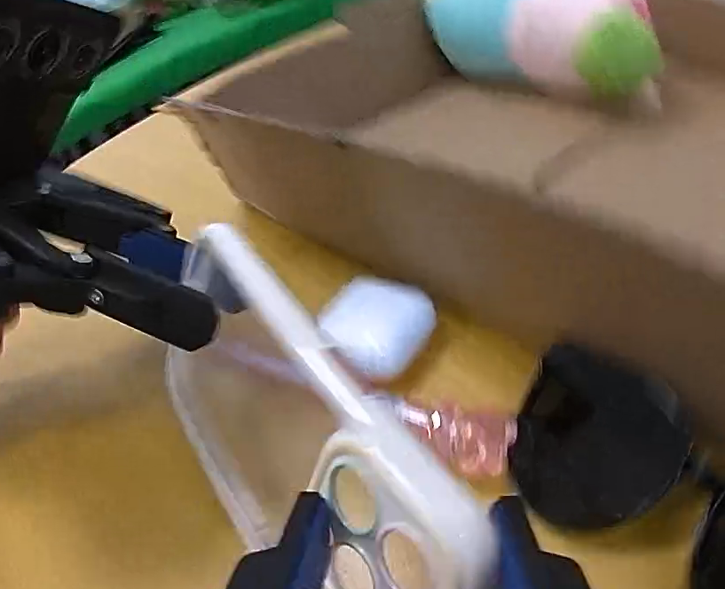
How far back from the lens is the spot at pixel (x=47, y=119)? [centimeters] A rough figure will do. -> 19 cm
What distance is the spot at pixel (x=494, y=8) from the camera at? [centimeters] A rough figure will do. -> 34 cm
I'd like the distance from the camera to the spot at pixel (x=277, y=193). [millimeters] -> 290 mm
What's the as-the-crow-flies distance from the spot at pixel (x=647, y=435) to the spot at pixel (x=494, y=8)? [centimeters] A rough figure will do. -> 32 cm
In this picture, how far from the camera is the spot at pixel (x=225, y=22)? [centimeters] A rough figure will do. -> 125 cm
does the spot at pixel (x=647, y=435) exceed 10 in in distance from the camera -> no
